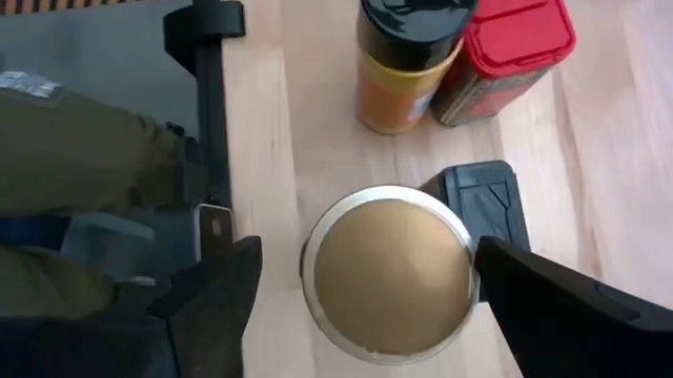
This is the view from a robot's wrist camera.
Query: How far in front of the end effector tip, along its axis, is the black cap?
Result: 3.9 centimeters.
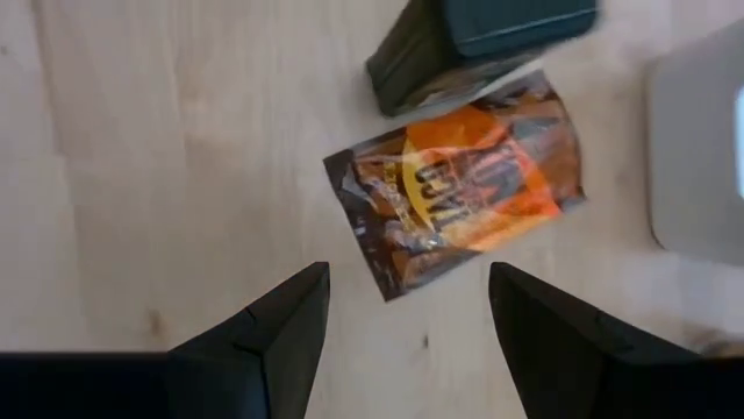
Query: How far in front of the end effector tip, along its axis, is the dark green boxy tin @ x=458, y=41?
Result: 2.4 centimeters.
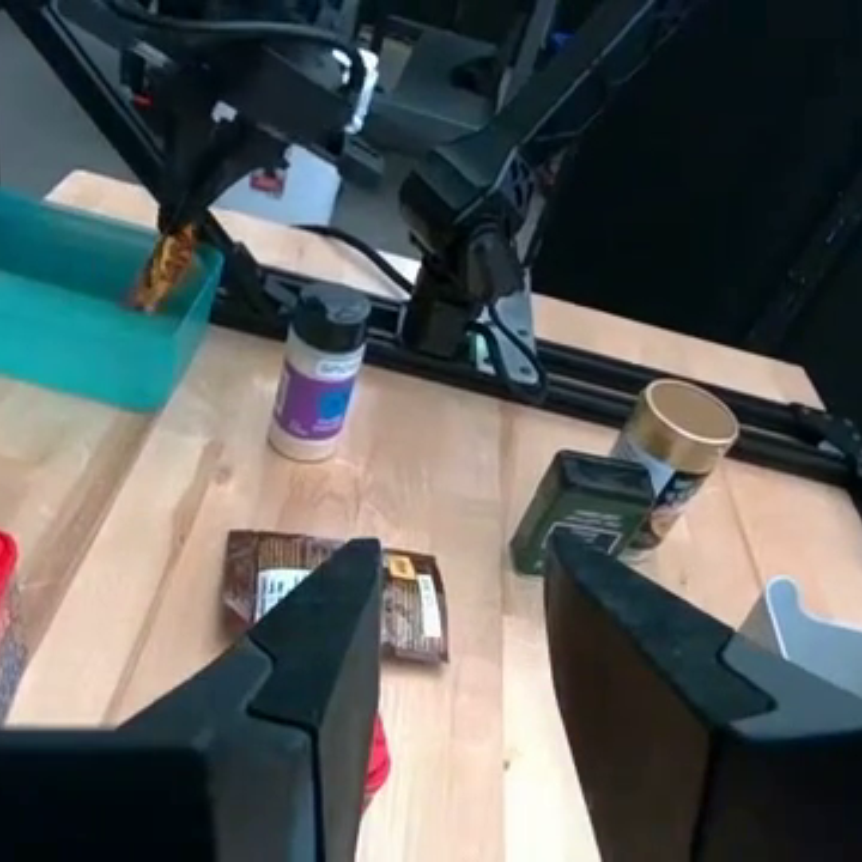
Query: How far in front of the end effector tip, along its axis, is the brown printed packet?
Result: 28.8 centimeters.
